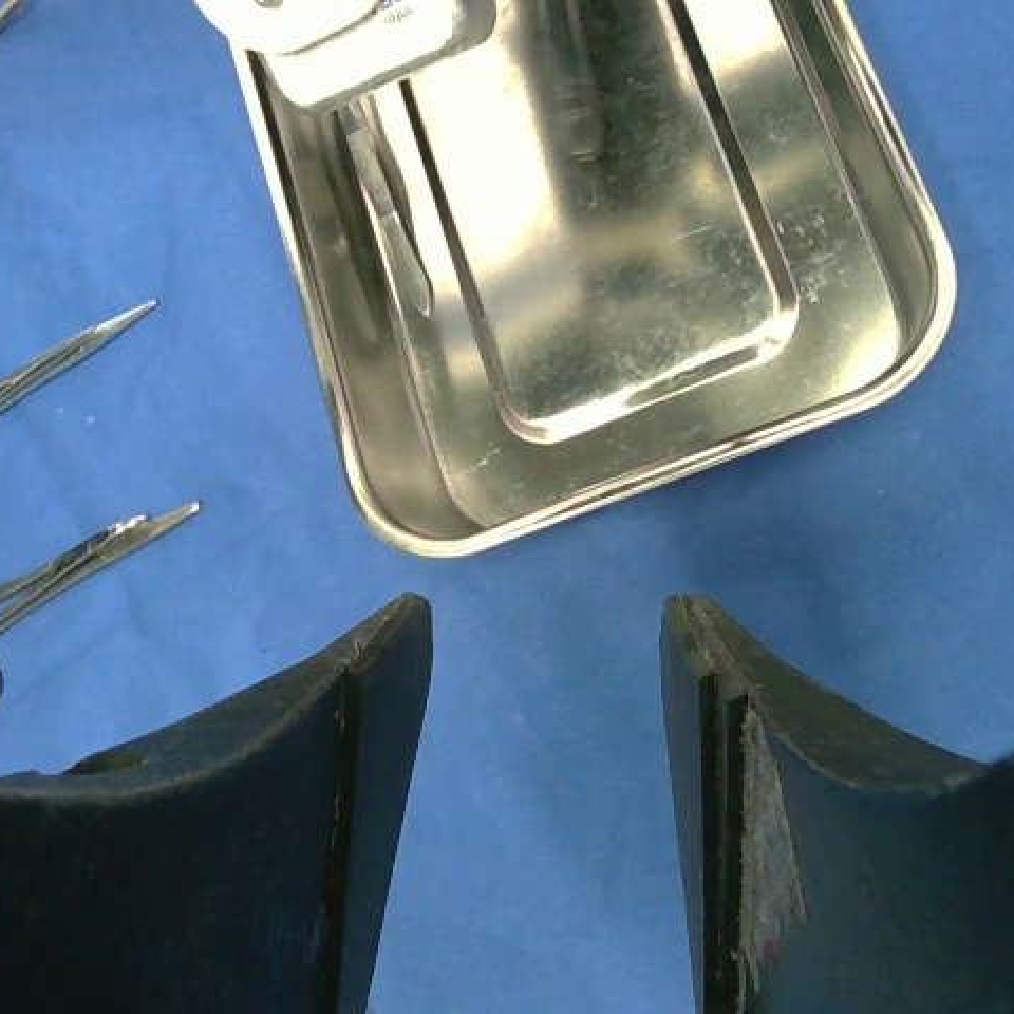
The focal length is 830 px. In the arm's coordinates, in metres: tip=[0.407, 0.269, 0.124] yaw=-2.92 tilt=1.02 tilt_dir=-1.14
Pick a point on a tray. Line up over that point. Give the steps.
Tray: pixel (660, 307)
Where the gripper would land: (657, 607)
Gap right in the image ≈ 0.002 m
Gap up in the image ≈ 0.089 m
Image right, in the arm's axes = (cos(yaw), sin(yaw)) = (cos(-2.92), sin(-2.92)) = (-0.976, -0.220)
Image up, in the arm's axes = (-sin(yaw), cos(yaw)) = (0.220, -0.976)
Move = gap right · image right + gap up · image up = 0.002 · (-0.976, -0.220) + 0.089 · (0.220, -0.976) = (0.018, -0.087) m
Goal = tip + move = (0.407, 0.269) + (0.018, -0.087) = (0.425, 0.182) m
Length of the move = √(0.018² + (-0.087)²) = 0.089 m
Lined up before the move (within 0.02 m)? 0.089 ≥ 0.02, so no
